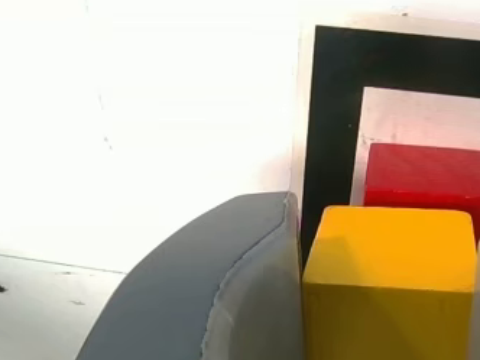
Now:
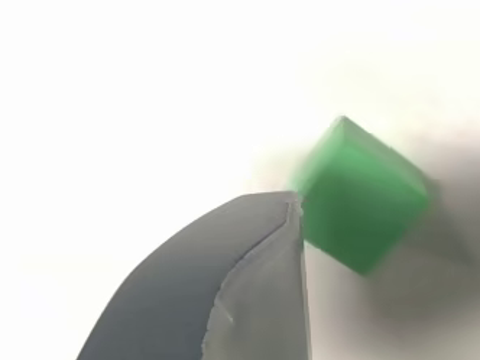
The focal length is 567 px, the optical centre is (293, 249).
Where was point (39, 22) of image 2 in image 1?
out of view
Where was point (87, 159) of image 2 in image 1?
out of view
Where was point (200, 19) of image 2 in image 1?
out of view
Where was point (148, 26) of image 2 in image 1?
out of view
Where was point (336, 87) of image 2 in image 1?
out of view
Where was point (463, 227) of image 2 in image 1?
out of view
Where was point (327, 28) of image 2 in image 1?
out of view
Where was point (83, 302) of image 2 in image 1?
out of view
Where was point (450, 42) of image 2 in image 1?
out of view
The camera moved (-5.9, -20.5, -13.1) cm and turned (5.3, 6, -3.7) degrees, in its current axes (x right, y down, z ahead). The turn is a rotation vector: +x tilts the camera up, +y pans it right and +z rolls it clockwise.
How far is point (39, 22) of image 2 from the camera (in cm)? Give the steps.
Same point in image 1: out of view, so can't triangulate
Estimated depth ≈ 22.4 cm
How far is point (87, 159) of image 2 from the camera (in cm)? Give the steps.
Same point in image 1: out of view, so can't triangulate
Estimated depth ≈ 24.7 cm
